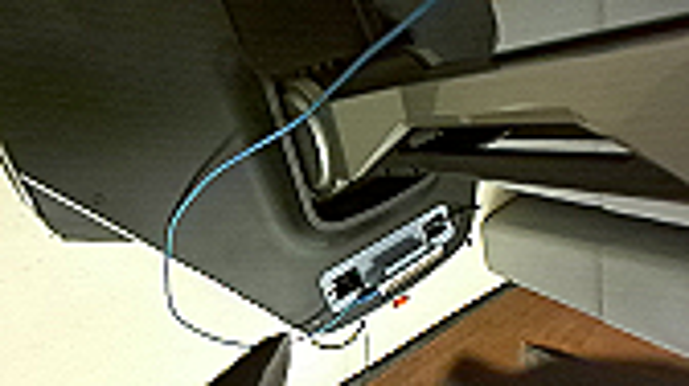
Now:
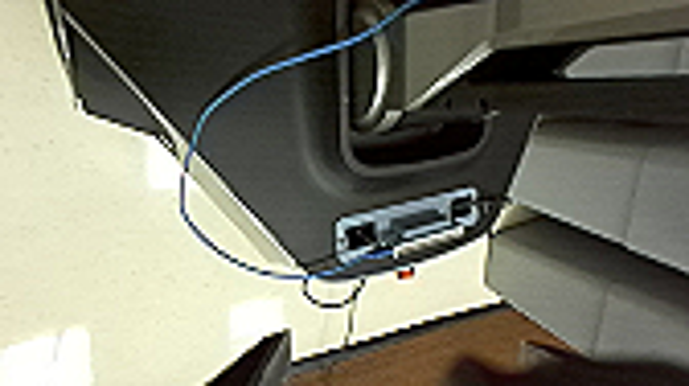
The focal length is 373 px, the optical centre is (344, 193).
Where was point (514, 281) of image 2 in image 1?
[513, 260]
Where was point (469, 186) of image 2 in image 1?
[437, 205]
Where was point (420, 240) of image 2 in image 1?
[402, 272]
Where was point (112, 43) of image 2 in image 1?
[70, 183]
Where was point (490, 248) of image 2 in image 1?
[483, 236]
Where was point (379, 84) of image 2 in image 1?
[322, 158]
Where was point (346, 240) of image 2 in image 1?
[333, 291]
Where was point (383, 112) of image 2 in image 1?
[334, 181]
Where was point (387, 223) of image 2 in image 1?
[369, 263]
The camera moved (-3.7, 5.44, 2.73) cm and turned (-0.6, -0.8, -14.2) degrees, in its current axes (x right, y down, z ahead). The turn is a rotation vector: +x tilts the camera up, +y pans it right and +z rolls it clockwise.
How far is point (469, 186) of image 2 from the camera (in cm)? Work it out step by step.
Same point in image 1: (437, 205)
Lens distortion: small
Corrected for the turn = (437, 205) rotated by (0.6, 0.8, 14.2) degrees = (437, 224)
Shift in y = 224 - 186 = 38 px
Pixels from centre = 224 - 193 = 31 px
Depth = (focal length × move down - pixels from centre × move ahead) / shift = (373 × 5.44 - 31 × 2.73) / 38 = (2029.12 - 84.63) / 38 = 1944.49 / 38 = 51.2 cm
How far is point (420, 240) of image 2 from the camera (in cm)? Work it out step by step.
Same point in image 1: (402, 272)
Lens distortion: small
Corrected for the turn = (402, 272) rotated by (0.6, 0.8, 14.2) degrees = (386, 281)
Shift in y = 281 - 240 = 41 px
Pixels from centre = 281 - 193 = 88 px
Depth = (focal length × move down - pixels from centre × move ahead) / shift = (373 × 5.44 - 88 × 2.73) / 41 = (2029.12 - 240.24) / 41 = 1788.88 / 41 = 43.6 cm
